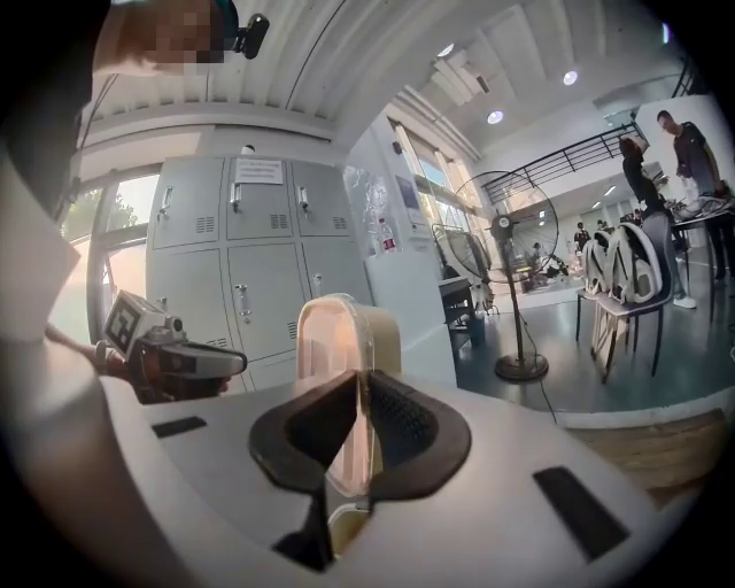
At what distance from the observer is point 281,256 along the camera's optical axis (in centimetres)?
64.5

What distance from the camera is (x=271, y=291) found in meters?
0.603

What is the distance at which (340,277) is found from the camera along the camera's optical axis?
0.779 m

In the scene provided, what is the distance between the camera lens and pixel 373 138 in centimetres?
187.5

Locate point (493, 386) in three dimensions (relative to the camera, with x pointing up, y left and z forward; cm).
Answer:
(-68.6, -87.6, 95.1)

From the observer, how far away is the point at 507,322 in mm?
2021

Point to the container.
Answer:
(343, 339)

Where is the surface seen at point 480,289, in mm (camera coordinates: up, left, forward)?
(-32, -1719, 2351)

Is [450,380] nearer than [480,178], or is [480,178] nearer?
[450,380]

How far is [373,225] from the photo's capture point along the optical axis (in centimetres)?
99.3

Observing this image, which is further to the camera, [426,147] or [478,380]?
[426,147]

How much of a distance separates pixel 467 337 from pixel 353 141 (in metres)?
2.315

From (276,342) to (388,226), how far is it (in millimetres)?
826

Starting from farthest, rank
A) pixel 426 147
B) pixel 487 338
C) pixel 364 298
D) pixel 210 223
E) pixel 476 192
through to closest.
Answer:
pixel 476 192
pixel 426 147
pixel 487 338
pixel 364 298
pixel 210 223

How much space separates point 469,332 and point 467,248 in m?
1.228

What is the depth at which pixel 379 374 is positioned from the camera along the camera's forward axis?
0.317 ft

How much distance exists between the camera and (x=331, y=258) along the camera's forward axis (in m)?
0.768

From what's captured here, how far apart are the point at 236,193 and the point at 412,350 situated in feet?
3.617
